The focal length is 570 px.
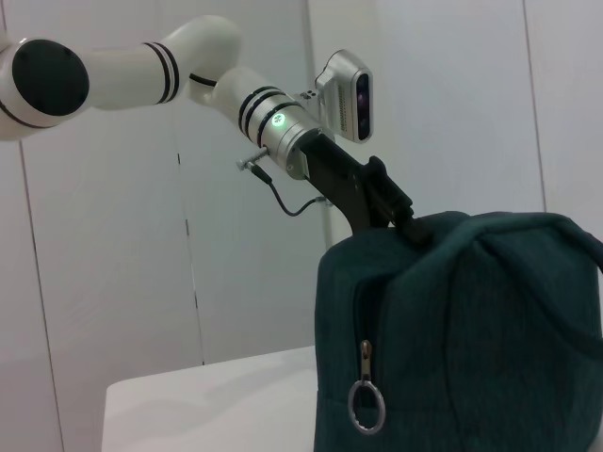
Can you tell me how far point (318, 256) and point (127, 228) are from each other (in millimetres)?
489

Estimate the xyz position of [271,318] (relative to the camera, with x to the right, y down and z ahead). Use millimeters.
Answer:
(-95, 239, 1496)

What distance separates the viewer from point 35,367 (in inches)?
55.48

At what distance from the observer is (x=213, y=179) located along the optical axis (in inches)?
56.71

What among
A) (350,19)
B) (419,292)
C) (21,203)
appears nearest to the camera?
(419,292)

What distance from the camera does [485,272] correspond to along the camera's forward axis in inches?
13.27

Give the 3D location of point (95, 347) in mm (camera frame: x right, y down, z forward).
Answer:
(-528, 299, 1431)

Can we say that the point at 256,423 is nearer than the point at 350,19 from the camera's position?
Yes

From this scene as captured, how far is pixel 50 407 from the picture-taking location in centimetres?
141.9

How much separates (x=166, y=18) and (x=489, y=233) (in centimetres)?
122.8

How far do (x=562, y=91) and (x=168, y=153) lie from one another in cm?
97.3

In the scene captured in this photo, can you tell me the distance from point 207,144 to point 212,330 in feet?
1.568

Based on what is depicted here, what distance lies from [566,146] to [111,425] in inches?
23.90

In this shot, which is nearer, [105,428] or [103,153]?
[105,428]

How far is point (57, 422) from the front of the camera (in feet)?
4.666

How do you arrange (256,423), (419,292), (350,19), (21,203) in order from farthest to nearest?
(21,203) → (350,19) → (256,423) → (419,292)

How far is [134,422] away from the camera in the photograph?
564mm

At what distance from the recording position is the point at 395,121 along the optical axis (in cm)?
105.8

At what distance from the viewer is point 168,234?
1443mm

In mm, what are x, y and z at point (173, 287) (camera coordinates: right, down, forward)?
(-341, 152, 1454)

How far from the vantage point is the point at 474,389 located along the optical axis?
33.8 cm

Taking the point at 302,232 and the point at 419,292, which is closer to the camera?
the point at 419,292

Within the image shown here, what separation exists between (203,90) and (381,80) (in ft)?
1.836
